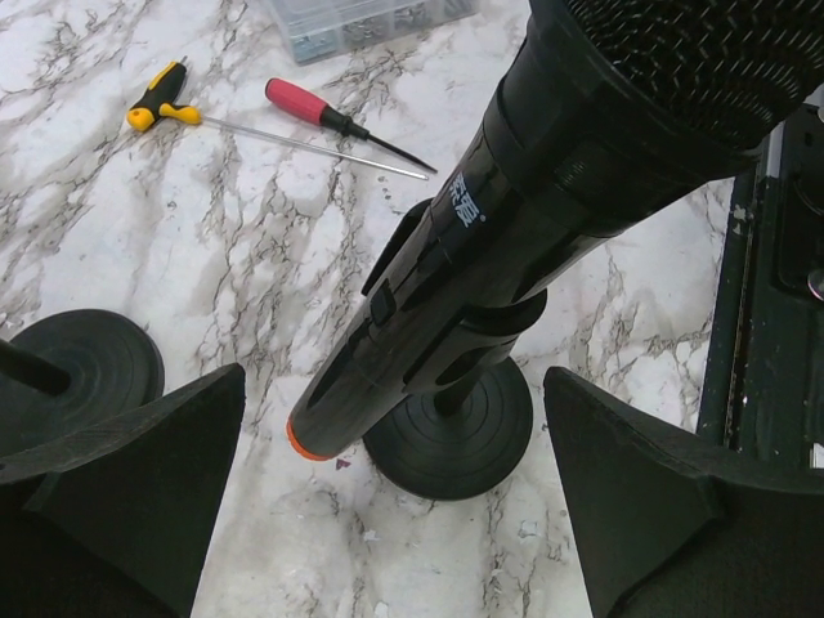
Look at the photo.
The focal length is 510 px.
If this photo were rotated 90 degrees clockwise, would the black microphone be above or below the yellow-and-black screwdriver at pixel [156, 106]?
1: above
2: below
2
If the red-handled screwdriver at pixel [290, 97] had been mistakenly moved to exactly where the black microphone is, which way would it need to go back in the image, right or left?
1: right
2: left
2
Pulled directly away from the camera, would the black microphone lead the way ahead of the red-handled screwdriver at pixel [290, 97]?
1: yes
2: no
2
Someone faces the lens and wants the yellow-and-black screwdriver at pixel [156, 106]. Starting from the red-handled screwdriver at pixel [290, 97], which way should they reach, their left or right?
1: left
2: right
2
